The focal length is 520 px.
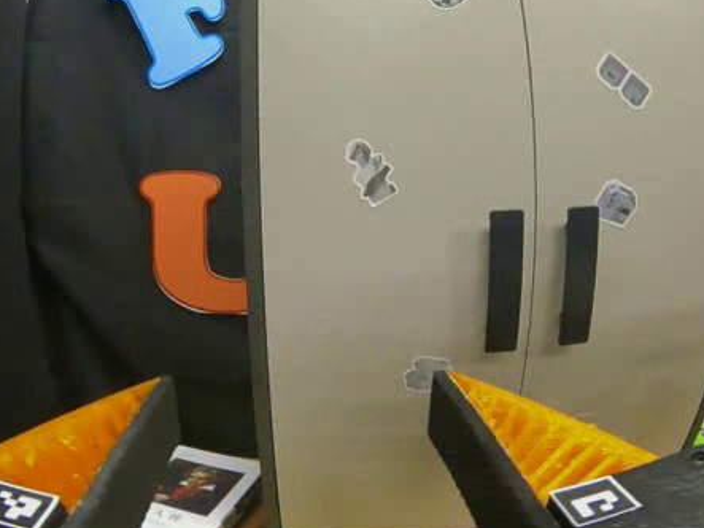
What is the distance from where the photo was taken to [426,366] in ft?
1.57

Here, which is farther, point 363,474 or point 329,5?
point 363,474

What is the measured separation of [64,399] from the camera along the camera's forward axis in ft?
3.04

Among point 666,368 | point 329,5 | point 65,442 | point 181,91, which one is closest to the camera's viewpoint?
point 65,442

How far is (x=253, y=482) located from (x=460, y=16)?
27.77 inches

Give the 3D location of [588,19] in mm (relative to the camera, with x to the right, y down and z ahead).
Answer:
(234, -249, 394)

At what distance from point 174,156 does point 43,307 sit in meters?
0.44

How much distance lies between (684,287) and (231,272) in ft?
2.33

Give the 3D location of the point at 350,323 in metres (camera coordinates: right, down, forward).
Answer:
(-0.001, 0.063, 0.465)

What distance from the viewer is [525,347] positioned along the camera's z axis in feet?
1.55

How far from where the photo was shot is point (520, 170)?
43.0cm

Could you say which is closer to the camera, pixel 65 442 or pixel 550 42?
pixel 65 442

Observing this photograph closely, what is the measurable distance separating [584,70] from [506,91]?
0.279 feet

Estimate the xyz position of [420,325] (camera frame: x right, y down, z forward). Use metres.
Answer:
(0.063, 0.066, 0.466)

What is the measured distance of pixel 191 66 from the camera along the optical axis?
79.7 cm

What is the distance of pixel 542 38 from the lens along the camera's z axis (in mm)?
400

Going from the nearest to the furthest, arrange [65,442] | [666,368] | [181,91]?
1. [65,442]
2. [666,368]
3. [181,91]

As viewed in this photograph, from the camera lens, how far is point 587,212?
0.42 meters

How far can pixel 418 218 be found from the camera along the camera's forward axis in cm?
43.9

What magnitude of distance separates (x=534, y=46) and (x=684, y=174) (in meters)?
0.21

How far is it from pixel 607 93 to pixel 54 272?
948 mm

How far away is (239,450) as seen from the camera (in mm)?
986

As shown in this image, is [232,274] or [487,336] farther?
[232,274]
